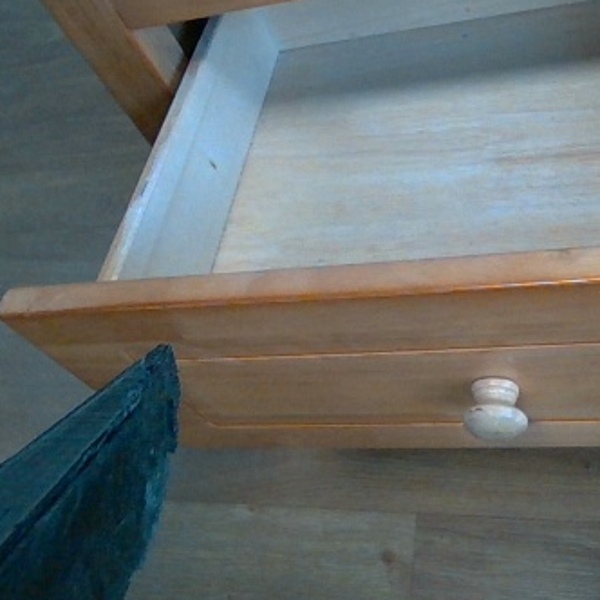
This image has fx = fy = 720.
The gap from the gripper tips to the drawer at <454, 275> is around 13.9 centimeters.
